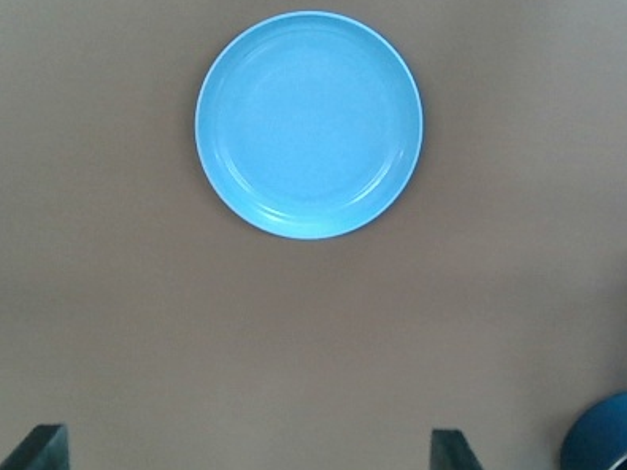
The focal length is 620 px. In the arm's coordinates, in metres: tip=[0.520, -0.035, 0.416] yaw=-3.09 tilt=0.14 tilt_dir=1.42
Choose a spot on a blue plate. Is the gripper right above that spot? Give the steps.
Blue plate: at (308, 105)
Going straight down, the gripper lands at: (291, 173)
Offset right in the image ≈ 0.016 m
Offset up in the image ≈ 0.062 m
Image right, in the arm's axes = (cos(yaw), sin(yaw)) = (cos(-3.09), sin(-3.09)) = (-0.999, -0.052)
Image up, in the arm's axes = (-sin(yaw), cos(yaw)) = (0.052, -0.999)
Move = offset right × image right + offset up × image up = 0.016 × (-0.999, -0.052) + 0.062 × (0.052, -0.999) = (-0.013, -0.063) m
New position = tip + move = (0.520, -0.035) + (-0.013, -0.063) = (0.507, -0.098) m
Distance to move = √((-0.013)² + (-0.063)²) = 0.064 m
Lined up (within 0.02 m)? 0.064 ≥ 0.02, so no
